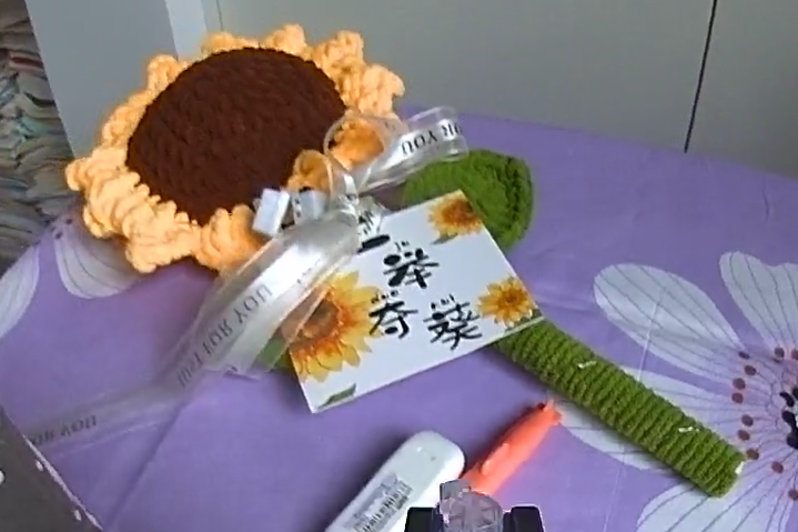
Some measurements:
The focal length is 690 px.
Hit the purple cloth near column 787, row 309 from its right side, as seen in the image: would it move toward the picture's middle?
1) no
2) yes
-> 2
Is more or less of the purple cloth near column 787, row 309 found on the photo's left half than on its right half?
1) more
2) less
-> 2
